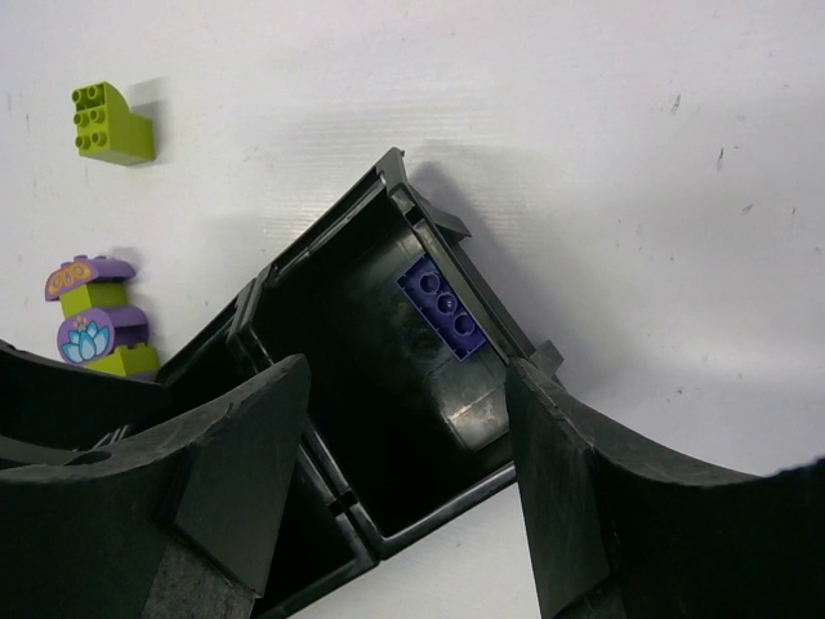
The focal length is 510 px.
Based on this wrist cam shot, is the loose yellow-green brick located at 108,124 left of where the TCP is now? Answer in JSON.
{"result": true}
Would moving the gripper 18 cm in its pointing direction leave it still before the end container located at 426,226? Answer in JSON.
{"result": false}
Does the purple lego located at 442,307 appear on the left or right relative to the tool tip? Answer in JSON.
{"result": "right"}
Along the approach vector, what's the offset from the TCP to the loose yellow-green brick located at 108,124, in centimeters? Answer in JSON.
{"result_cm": 24}
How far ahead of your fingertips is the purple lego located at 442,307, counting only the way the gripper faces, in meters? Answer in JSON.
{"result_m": 0.11}
